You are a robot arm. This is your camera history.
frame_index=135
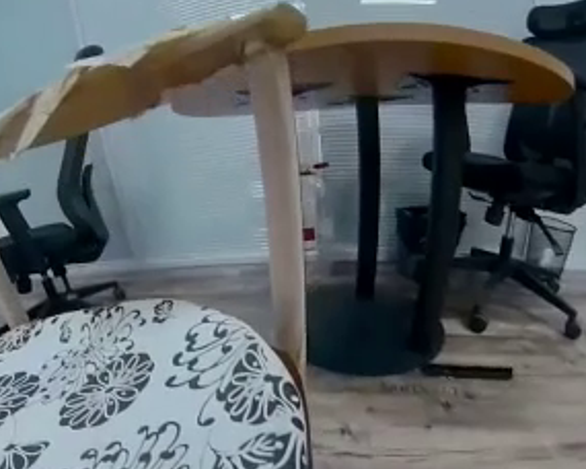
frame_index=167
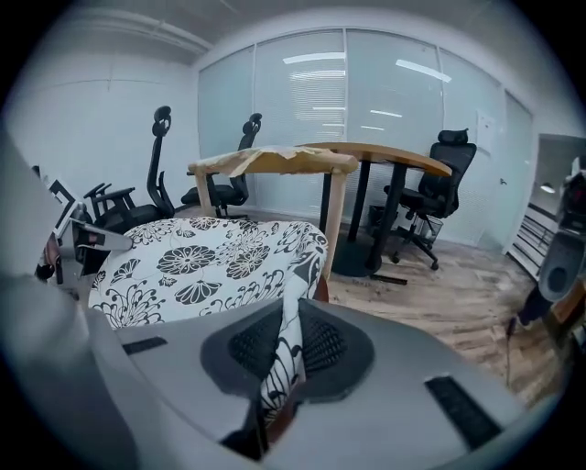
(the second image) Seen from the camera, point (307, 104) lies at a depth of 3.8 feet.
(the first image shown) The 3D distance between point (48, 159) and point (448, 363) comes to 7.4 feet.
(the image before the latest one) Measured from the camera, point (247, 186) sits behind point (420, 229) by 0.9 feet.
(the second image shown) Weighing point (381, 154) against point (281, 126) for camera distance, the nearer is point (381, 154).
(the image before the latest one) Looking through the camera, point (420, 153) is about 4.8 feet away.
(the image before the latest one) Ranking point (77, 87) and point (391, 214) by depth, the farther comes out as point (391, 214).
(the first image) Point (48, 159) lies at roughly 5.3 feet from the camera.
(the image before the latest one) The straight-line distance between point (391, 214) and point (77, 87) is 4.8 feet.
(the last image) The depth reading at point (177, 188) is 5.7 feet.
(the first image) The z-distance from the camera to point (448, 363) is 2.7 feet.
